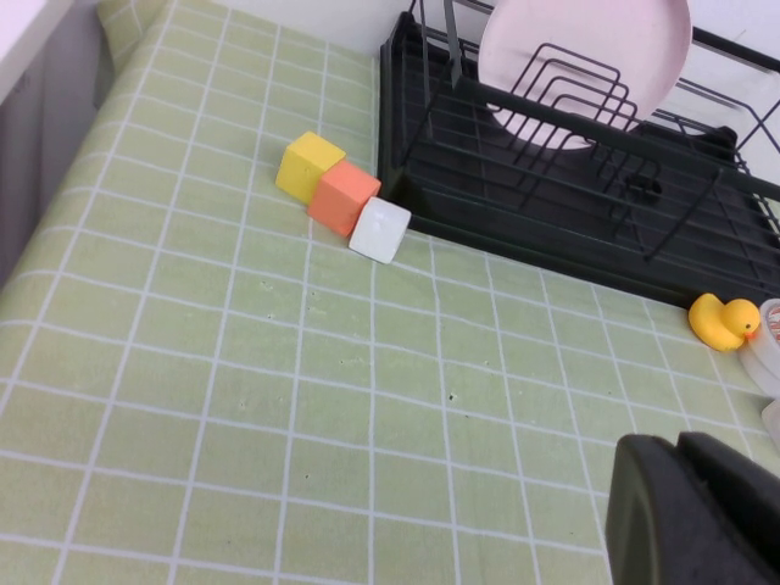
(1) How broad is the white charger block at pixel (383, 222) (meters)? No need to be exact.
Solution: ~0.03 m.
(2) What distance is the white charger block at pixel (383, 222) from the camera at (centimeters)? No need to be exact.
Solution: ~52 cm.
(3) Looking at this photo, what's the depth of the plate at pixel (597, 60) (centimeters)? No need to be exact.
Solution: ~68 cm.
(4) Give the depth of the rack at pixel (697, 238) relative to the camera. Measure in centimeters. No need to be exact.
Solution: ~69 cm.
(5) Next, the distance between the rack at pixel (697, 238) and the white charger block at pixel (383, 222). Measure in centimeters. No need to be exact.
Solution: ~34 cm.
